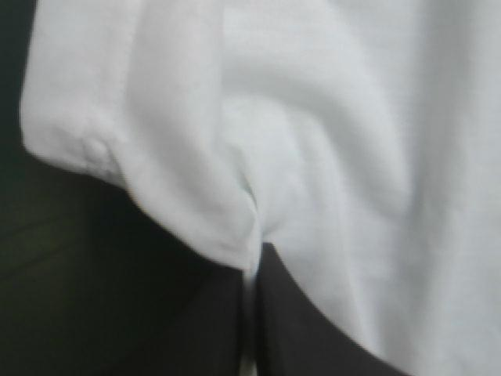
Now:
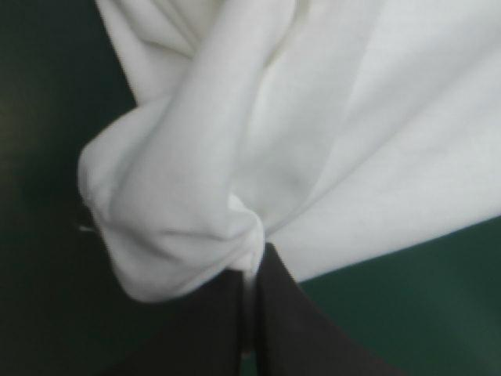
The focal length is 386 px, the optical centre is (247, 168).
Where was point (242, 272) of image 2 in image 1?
on the gripper
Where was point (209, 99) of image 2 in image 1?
out of view
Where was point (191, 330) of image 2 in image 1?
on the gripper
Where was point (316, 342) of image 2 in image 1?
on the gripper
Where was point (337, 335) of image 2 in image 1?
on the gripper
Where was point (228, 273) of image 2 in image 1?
on the gripper
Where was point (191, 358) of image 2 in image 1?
on the gripper
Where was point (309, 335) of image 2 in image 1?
on the gripper
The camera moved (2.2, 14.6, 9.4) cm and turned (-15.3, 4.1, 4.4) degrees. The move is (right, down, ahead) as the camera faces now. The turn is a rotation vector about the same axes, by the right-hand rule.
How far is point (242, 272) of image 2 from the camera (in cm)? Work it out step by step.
In image 1: it moves with the camera, so can't triangulate
Depth ≈ 9.9 cm
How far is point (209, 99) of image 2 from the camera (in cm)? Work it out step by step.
In image 1: out of view, so can't triangulate
Depth ≈ 10.8 cm
